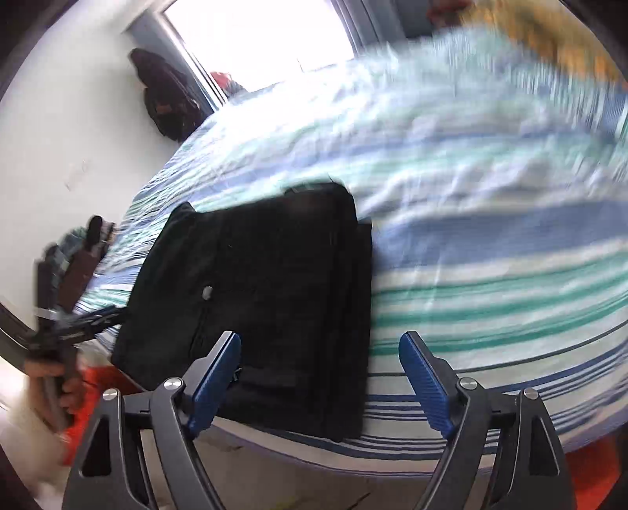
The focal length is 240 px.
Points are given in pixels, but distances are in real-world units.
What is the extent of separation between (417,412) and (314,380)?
0.06 meters

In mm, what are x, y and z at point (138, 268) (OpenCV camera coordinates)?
(-334, -4, 365)

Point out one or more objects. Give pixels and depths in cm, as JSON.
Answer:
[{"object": "pants", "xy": [267, 290], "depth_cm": 16.7}]

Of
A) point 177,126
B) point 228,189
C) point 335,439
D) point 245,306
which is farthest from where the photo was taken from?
point 177,126

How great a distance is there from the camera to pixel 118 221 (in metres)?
1.58

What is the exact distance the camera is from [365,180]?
240mm

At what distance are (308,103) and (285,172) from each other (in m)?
0.38

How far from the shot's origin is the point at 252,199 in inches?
12.28

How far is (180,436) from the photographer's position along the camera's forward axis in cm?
4.4

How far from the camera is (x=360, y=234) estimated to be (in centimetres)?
17.9

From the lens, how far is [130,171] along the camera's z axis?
165.4cm

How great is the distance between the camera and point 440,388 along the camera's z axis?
0.07 metres

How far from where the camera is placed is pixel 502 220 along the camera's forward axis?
0.14 m

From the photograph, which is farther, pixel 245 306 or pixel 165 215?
pixel 165 215

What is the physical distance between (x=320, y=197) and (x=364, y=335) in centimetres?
10.6

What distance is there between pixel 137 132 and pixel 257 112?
2000 mm

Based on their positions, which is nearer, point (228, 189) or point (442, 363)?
point (442, 363)

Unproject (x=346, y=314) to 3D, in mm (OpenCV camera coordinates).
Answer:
(19, 27, 151)
